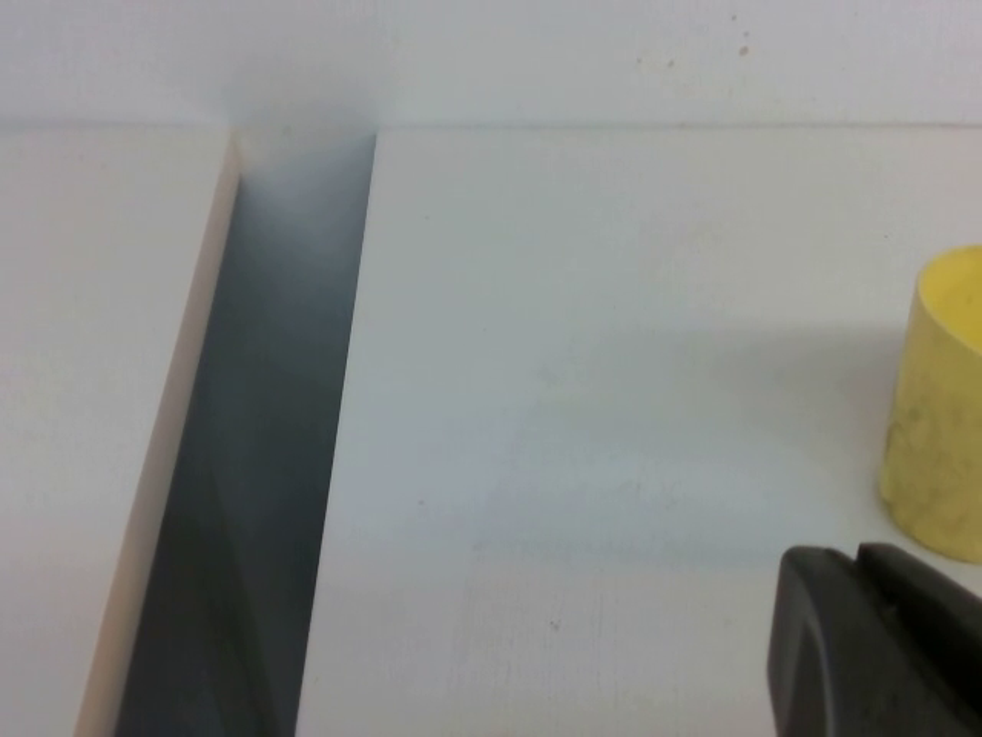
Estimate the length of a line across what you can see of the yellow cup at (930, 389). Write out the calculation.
True span ≈ 9.6 cm
Opposite edges: (930, 261), (930, 548)
Span in pixels = 548 - 261 = 287 px
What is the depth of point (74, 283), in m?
0.44
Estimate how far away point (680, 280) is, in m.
0.44
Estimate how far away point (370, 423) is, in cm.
36.5
